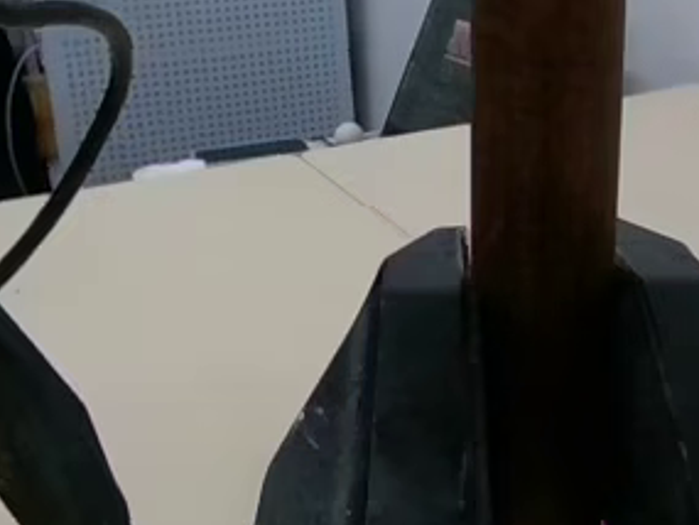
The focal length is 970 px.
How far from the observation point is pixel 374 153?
713 millimetres

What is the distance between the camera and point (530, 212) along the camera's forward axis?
0.076m

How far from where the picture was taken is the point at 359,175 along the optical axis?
2.232 ft

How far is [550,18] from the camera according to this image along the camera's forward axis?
72mm

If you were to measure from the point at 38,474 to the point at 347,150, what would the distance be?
22.14 inches

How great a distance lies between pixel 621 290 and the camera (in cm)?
8.0

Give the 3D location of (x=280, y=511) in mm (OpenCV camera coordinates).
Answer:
(-4, 16, 65)

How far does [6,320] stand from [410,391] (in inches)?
5.58

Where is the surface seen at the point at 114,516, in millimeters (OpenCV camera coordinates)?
(-39, 42, 169)

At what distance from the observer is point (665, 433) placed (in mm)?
66

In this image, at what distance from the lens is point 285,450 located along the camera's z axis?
0.069 metres

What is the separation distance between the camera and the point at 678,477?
6.3 cm

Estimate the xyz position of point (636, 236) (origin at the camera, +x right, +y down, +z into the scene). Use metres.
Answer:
(0.026, -0.002, 0.084)

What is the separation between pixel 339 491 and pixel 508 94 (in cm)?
3.2

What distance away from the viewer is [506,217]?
7.7cm
